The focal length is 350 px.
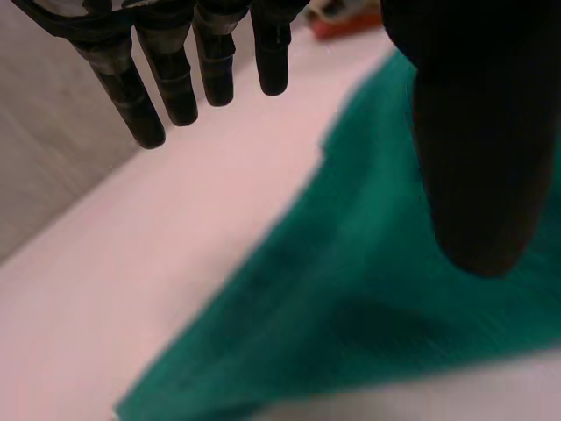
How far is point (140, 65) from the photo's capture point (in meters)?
0.66

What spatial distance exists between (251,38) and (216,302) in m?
0.77

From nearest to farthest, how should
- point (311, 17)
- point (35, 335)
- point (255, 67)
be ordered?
point (35, 335)
point (311, 17)
point (255, 67)

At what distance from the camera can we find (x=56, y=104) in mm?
567

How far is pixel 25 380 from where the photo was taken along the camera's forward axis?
266 mm

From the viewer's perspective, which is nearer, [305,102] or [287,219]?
[287,219]

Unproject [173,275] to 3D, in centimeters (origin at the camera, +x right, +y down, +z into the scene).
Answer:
(-8.8, 5.1, 28.3)

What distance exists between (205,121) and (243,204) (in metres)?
0.33

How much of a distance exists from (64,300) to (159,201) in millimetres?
145

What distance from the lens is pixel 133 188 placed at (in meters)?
0.51

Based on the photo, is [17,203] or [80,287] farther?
[17,203]

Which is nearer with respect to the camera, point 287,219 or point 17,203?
point 287,219

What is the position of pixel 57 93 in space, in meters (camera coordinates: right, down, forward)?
(-0.372, -0.200, 0.566)

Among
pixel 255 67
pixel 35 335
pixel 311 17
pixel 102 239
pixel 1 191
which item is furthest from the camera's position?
pixel 255 67

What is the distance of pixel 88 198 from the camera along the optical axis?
0.59 m

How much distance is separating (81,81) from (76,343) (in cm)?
49.4

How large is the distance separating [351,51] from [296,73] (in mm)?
91

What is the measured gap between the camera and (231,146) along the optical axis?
44.1 cm

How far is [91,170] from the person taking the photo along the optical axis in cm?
61.6

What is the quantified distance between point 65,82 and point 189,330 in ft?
1.80

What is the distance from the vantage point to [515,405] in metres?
0.14

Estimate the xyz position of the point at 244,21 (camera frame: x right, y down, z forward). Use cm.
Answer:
(-8.7, -45.8, 81.6)

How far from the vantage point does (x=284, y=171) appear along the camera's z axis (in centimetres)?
32.7
